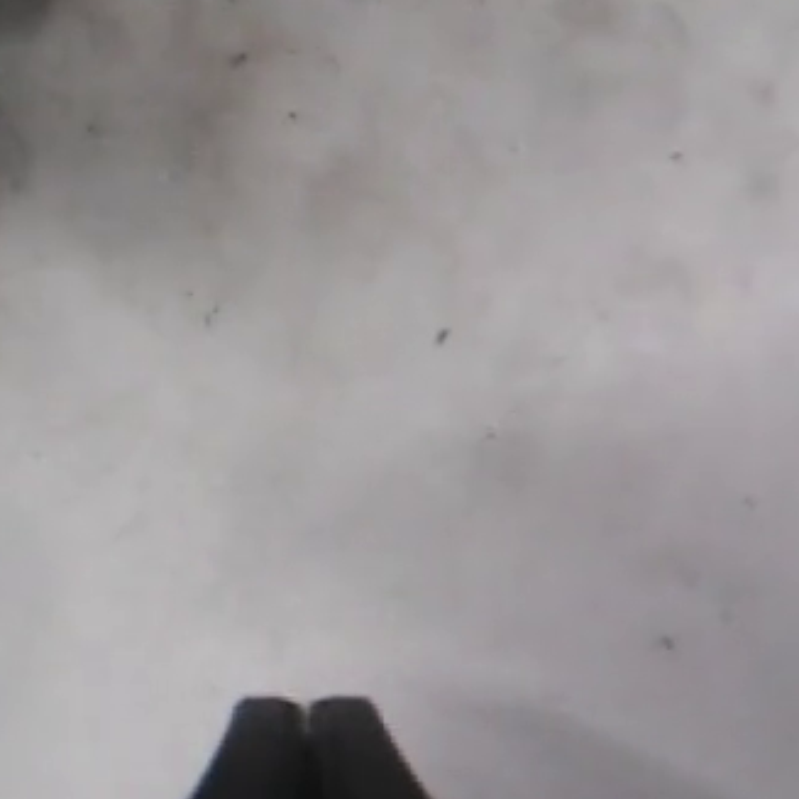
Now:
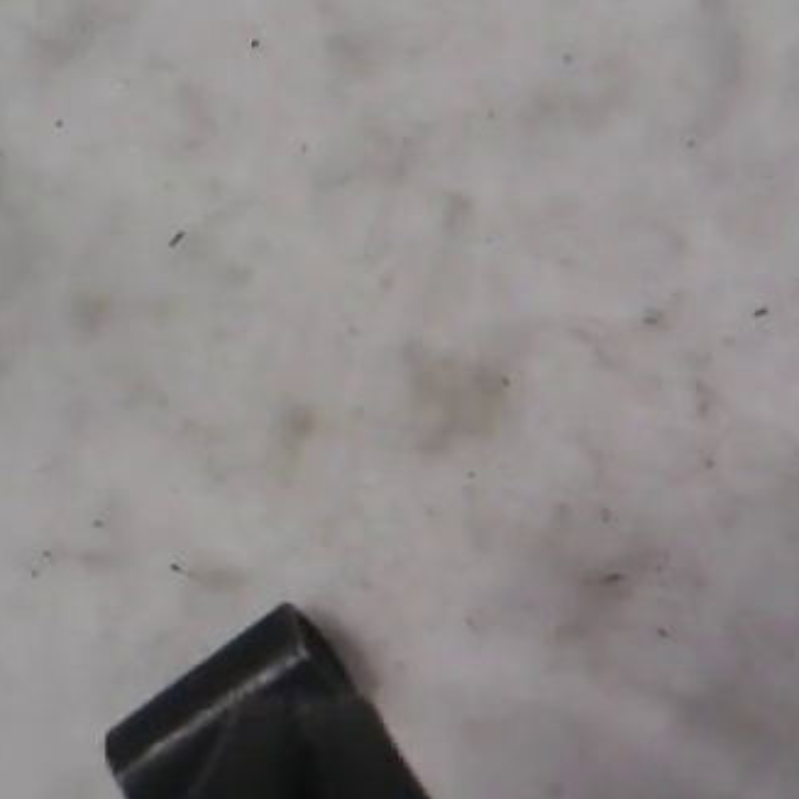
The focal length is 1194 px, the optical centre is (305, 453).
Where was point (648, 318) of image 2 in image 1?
out of view
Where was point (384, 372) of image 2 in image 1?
out of view
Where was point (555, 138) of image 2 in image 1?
out of view
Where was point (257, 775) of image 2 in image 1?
on the gripper
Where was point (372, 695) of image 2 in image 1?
out of view
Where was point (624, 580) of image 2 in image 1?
[245, 61]
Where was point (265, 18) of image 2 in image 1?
out of view
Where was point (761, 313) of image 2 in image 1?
out of view
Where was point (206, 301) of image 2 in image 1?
out of view
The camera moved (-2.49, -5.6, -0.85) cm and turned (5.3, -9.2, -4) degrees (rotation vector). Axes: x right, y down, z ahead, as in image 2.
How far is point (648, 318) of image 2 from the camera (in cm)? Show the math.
In image 1: out of view, so can't triangulate
Depth ≈ 18.0 cm
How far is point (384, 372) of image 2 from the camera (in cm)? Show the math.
In image 1: out of view, so can't triangulate
Depth ≈ 18.8 cm
